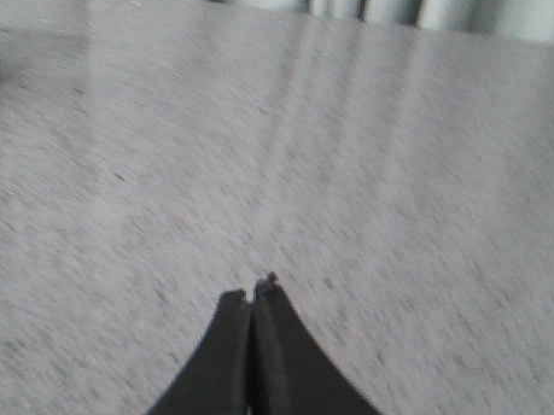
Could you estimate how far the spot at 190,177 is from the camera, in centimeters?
About 30.9 centimeters.
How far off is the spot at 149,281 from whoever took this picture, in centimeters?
The depth is 23.9 centimeters.
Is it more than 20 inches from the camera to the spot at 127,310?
no
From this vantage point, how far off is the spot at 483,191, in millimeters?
It's roughly 327 millimeters from the lens.
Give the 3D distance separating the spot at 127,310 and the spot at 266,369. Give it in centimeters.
Close to 15.1 centimeters.
